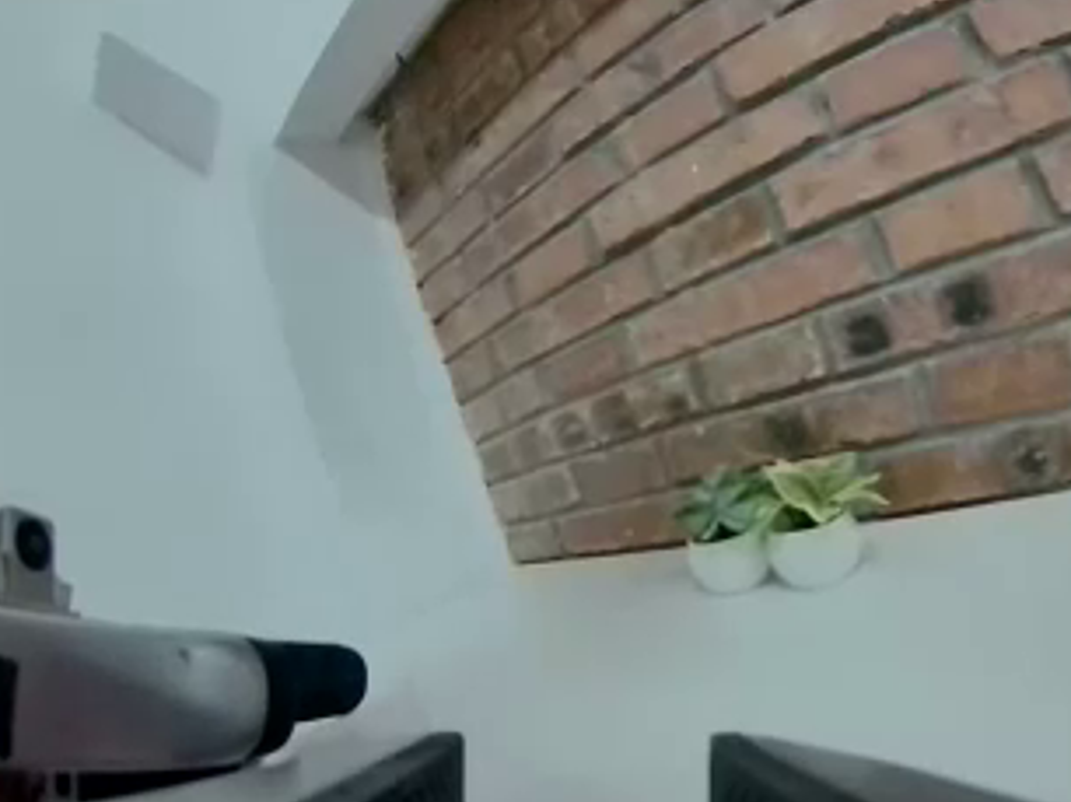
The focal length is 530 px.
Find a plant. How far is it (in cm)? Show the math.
Position in the image: (824, 488)
Opposite edges: (771, 498), (875, 484)
Apparent size = sqrt((875 - 771)**2 + (498 - 484)**2) = 105 px
Actual size ~ 6.5 cm
Distance = focal length * actual size / apparent size = 530 * 6.5 / 105 = 32.8 cm
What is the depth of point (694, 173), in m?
0.416
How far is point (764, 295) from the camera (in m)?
0.409
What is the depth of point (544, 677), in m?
0.346
